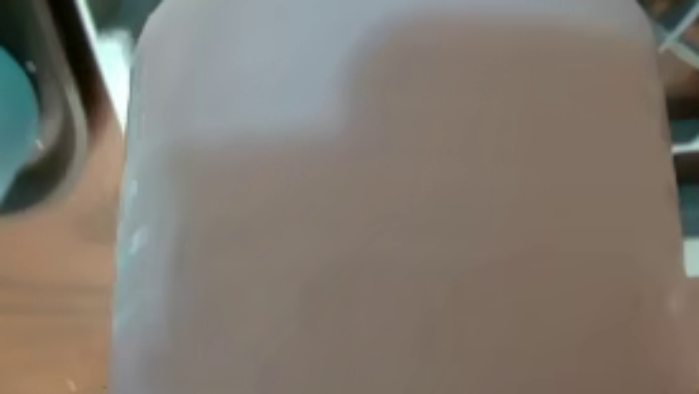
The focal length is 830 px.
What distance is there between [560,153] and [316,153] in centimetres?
2.3

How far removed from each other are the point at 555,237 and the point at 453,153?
0.012 metres

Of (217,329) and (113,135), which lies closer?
(217,329)

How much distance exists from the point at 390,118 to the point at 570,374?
0.091 ft

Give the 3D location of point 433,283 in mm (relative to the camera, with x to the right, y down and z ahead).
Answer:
(7, 7, 71)

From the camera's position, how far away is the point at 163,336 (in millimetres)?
78

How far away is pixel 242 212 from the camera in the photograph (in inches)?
3.01

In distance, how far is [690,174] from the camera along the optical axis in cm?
29.0

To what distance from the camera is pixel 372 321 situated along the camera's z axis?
71 millimetres

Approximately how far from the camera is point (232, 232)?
76 mm

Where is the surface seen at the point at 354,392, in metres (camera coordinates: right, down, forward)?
(0.001, 0.016, 0.069)

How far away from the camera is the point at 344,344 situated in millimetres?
70

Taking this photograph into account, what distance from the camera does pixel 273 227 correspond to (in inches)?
2.94

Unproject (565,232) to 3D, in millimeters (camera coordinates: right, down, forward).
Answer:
(20, 3, 75)

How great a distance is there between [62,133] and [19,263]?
0.248ft

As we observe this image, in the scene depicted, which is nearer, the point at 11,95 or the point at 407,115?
the point at 407,115

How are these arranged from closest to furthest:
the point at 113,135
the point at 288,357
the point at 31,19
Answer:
the point at 288,357, the point at 31,19, the point at 113,135

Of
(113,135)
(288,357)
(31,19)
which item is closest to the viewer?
(288,357)

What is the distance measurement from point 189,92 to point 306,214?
20 mm

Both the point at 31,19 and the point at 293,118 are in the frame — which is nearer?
the point at 293,118

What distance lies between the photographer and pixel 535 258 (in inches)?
2.89

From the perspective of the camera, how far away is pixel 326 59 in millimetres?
78
